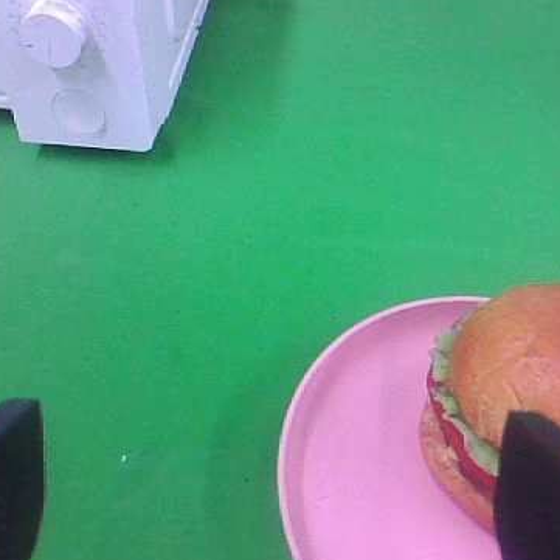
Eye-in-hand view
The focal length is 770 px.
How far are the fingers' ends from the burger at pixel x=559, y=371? Approx. 242 mm
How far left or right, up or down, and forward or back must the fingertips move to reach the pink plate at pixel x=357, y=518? 42 mm to the right, 183 mm down, 208 mm forward
